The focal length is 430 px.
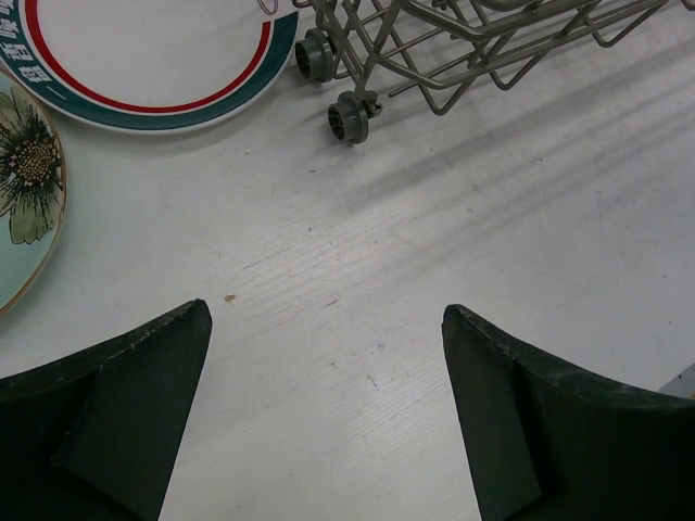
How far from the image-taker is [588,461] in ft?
0.20

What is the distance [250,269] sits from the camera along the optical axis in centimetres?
28.3

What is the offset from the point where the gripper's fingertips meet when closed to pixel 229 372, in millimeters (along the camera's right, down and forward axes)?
(-64, 51, 118)

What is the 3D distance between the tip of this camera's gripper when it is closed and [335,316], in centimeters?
14.0

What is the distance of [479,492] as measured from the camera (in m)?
0.11

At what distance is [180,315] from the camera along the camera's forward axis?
128mm

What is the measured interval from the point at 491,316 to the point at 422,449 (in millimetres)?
106

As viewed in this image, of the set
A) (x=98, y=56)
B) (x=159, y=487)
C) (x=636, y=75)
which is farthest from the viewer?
(x=636, y=75)

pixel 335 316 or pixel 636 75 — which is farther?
pixel 636 75

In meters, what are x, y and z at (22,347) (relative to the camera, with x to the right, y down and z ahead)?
(-0.186, 0.049, 0.248)

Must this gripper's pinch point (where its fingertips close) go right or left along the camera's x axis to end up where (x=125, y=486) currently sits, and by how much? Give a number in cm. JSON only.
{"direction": "left", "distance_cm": 4.3}

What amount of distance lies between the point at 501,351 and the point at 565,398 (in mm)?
30

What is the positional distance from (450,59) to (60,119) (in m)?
0.29

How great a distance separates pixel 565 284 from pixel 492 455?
0.880 feet

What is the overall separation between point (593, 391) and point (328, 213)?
242mm

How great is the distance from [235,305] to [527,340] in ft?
0.69

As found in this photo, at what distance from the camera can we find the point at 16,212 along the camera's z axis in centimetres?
25.2

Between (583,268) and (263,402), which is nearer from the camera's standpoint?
(263,402)

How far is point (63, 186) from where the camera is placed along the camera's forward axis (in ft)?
0.82

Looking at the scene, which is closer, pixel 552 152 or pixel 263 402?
pixel 263 402

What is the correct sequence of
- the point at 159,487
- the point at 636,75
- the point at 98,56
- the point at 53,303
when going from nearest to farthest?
the point at 159,487
the point at 53,303
the point at 98,56
the point at 636,75

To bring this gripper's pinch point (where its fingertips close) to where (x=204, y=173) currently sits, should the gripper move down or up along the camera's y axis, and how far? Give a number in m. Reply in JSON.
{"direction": "up", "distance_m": 0.079}

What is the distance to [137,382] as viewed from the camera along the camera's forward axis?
10.0cm

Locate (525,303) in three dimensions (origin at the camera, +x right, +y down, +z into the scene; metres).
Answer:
(0.139, 0.029, 0.318)

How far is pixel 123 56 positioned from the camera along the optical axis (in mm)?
289

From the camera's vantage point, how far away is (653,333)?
1.099ft

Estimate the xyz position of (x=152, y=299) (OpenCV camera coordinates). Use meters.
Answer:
(-0.118, 0.022, 0.267)
